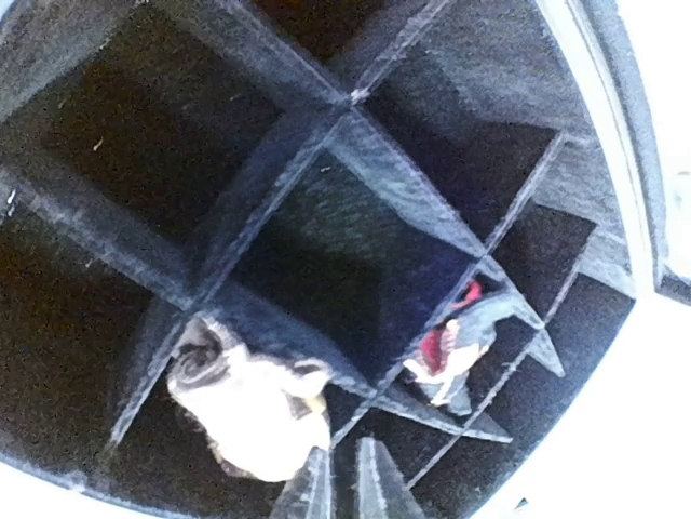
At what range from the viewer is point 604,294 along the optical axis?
0.247 m

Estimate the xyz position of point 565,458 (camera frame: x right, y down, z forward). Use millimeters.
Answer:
(425, 368, 529)

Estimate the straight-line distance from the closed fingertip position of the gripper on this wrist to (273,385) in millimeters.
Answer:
37

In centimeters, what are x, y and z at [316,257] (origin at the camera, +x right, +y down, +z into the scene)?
(-0.9, -0.1, 18.0)

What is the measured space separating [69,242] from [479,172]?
195 mm

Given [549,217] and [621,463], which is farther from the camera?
[621,463]

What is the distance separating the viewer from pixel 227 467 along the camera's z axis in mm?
146

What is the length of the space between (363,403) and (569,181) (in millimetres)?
164

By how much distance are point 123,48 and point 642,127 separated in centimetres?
23.8

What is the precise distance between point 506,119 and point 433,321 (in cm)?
11.5

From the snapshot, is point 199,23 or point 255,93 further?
point 255,93

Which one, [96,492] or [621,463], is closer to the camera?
[96,492]

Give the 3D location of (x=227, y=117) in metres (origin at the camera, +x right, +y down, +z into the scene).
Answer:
(-0.044, -0.058, 0.139)

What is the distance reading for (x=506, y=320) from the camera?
210 mm

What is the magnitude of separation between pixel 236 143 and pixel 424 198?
0.260 ft

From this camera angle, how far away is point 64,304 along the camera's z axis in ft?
0.446

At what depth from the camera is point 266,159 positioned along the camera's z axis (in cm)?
12.7

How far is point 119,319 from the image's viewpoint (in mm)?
149

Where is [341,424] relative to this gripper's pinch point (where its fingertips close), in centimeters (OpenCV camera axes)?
(0.0, 2.0, 6.5)

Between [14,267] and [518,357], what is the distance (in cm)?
27.0

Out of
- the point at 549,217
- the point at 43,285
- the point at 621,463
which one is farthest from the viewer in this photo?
the point at 621,463

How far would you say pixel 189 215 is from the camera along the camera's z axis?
0.147 m

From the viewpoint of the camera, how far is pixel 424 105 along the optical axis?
17.4 cm

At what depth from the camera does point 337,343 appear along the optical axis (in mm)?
186

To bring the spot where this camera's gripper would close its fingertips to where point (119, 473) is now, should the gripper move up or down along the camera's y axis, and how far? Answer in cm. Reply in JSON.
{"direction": "down", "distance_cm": 2.8}

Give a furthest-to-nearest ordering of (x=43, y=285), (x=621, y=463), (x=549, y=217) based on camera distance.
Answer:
(x=621, y=463) > (x=549, y=217) > (x=43, y=285)

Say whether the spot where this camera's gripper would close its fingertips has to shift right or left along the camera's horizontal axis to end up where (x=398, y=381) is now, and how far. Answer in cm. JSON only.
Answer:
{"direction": "right", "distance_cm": 3.0}
